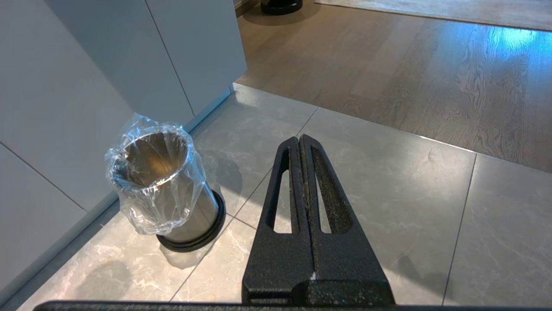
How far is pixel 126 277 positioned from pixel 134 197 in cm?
32.2

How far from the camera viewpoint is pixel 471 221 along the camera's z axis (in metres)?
0.785

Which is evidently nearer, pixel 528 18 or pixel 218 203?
pixel 218 203

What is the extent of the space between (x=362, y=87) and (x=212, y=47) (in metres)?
0.662

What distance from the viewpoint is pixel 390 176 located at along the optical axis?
2.989 feet

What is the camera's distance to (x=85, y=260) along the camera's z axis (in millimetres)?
837

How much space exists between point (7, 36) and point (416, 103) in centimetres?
125.4

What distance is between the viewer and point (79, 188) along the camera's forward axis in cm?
78.7

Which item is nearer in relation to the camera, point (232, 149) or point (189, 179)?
point (189, 179)

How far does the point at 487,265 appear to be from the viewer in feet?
2.320

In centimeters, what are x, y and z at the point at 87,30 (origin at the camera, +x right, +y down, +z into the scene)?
(-46.6, -31.2, 66.8)

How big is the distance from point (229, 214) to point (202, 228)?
0.106 meters

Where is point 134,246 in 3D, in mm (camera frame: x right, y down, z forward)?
(-444, 273, 852)

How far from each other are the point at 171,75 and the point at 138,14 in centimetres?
20.2

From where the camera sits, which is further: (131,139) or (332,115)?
(332,115)

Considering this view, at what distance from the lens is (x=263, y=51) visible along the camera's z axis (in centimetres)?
152.9

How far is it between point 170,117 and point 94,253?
0.492m

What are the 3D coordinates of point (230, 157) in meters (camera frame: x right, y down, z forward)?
(-0.177, -0.002, 1.045)

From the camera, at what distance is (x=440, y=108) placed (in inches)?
43.21

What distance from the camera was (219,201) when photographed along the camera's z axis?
904 mm

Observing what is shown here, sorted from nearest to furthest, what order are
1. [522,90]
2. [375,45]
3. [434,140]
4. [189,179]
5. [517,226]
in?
[189,179], [517,226], [434,140], [522,90], [375,45]

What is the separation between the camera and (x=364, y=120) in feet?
3.610

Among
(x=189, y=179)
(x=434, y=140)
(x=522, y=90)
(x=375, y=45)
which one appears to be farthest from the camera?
(x=375, y=45)
